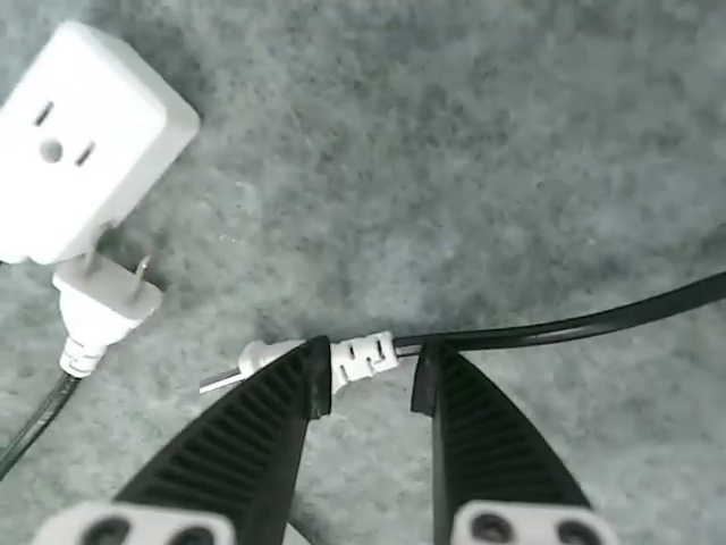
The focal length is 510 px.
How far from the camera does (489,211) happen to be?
0.429 ft

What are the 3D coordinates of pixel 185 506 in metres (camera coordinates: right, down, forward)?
(-0.026, 0.036, 0.079)

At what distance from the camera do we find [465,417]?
10.1cm

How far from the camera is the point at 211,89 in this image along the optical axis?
0.450ft

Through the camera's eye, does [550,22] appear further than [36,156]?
No

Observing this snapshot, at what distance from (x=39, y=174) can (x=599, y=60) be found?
0.458 feet

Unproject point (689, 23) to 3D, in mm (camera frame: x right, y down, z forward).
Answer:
(68, -50, 106)

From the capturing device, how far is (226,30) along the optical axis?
0.13 metres

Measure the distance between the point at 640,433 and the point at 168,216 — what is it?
0.479 ft

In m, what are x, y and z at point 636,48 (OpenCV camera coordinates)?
(0.060, -0.047, 0.112)

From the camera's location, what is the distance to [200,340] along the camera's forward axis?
165 millimetres

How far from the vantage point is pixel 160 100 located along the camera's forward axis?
12.5 cm

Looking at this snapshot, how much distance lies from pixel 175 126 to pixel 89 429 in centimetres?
12.6

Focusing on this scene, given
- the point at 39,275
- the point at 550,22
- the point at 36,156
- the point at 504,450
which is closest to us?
the point at 504,450

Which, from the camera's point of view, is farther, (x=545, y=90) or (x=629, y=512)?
(x=629, y=512)

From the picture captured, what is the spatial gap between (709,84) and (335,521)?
16.3 centimetres

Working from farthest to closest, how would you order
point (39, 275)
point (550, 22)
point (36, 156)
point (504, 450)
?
point (39, 275), point (36, 156), point (550, 22), point (504, 450)

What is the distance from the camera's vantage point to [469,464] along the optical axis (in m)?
0.09

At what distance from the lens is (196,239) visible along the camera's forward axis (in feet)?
0.51

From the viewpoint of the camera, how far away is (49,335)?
0.18m

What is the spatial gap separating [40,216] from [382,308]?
0.10 metres

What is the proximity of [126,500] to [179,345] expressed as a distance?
93 mm

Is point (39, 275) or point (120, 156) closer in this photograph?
point (120, 156)
